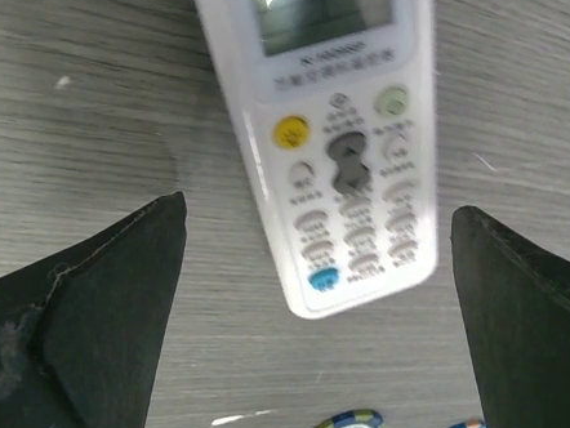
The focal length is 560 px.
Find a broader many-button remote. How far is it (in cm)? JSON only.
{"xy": [319, 81], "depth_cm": 12.7}
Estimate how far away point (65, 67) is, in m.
0.131
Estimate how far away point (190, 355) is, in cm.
20.3
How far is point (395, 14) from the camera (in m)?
0.123
